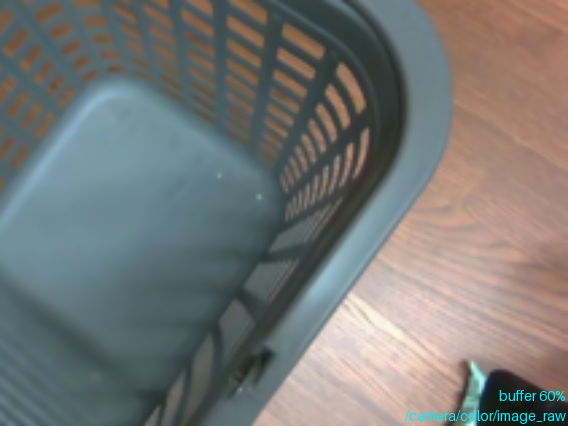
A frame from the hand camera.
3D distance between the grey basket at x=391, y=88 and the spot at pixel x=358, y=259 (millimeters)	79
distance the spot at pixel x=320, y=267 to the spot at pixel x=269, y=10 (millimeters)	137
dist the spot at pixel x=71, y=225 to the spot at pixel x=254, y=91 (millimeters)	225
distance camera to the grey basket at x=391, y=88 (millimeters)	224
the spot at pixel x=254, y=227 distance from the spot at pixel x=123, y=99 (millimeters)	176
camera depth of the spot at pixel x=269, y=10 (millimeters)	252
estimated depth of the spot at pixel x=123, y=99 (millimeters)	461
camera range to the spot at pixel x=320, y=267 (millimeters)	197
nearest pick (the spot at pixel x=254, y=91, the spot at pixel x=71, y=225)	spot at pixel x=254, y=91
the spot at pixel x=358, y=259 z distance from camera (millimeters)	198
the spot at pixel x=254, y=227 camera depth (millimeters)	453
